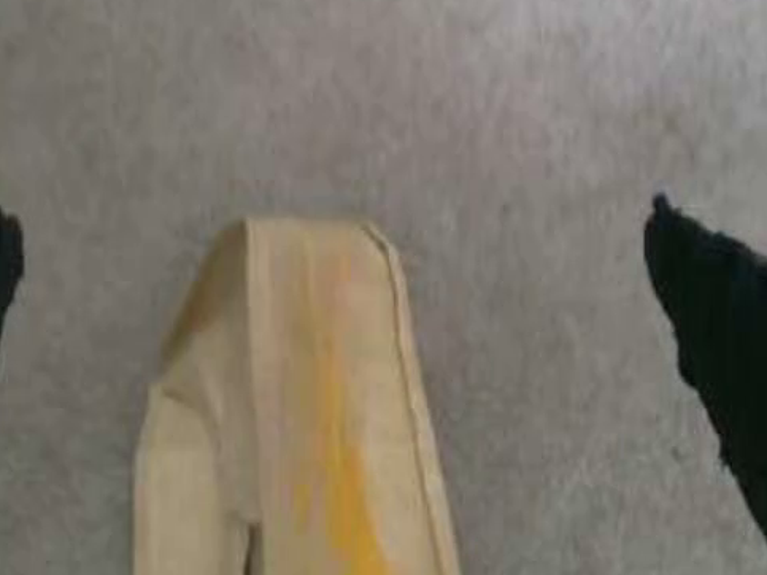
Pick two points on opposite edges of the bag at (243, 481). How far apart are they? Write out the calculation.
Physical size ≈ 11.6 cm
Opposite edges: (134, 481), (442, 481)
Size in the image = 442 - 134 = 308 px
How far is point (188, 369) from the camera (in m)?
0.312
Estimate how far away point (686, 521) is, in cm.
30.6
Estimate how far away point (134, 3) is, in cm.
38.6
